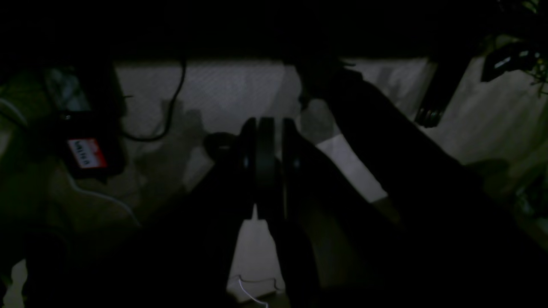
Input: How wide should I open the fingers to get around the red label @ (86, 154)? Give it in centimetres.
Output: 4.4 cm
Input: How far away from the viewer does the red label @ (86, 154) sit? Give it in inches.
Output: 15.0 in
